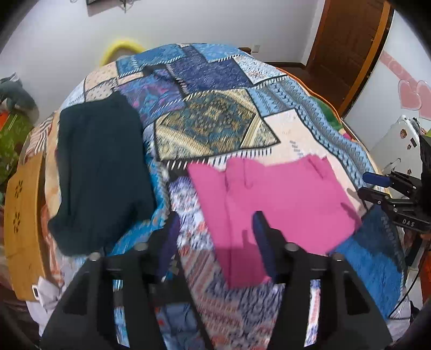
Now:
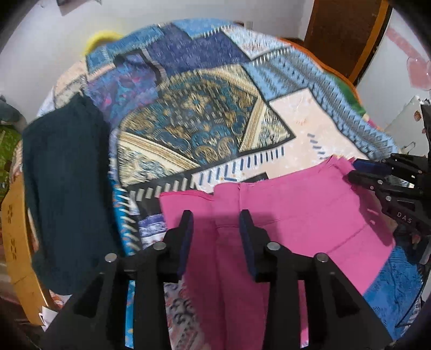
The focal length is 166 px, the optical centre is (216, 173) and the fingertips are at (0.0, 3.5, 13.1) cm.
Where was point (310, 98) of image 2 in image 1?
[295, 116]
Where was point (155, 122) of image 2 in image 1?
[183, 122]
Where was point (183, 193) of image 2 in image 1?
[205, 167]
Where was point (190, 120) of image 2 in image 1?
[208, 123]
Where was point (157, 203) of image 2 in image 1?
[184, 172]
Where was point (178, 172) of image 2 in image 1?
[199, 155]
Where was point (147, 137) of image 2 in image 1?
[178, 131]
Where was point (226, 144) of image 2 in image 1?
[231, 142]
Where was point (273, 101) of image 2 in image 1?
[266, 117]
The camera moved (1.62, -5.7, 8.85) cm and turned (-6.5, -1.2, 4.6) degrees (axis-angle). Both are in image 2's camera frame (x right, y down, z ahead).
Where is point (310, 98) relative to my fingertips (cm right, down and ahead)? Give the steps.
Same point in image 1: (295, 116)
Lens distortion: too large to triangulate
Estimated depth ≈ 24.3 cm
Right of the camera ≈ 17.2 cm
Down from the camera ≈ -13.5 cm
Offset = (right, down, depth) - fingertips = (17.2, -13.5, 24.3) - (0.0, 3.5, 13.1) = (17.2, -17.0, 11.2) cm
Would closing now pinch that exact spot? no
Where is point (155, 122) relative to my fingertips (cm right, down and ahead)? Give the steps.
Same point in image 1: (183, 122)
Lens distortion: too large to triangulate
Estimated depth ≈ 19.9 cm
Right of the camera ≈ -8.0 cm
Down from the camera ≈ -6.7 cm
Offset = (right, down, depth) - fingertips = (-8.0, -6.7, 19.9) - (0.0, 3.5, 13.1) = (-8.0, -10.2, 6.8) cm
Would closing now pinch that exact spot? no
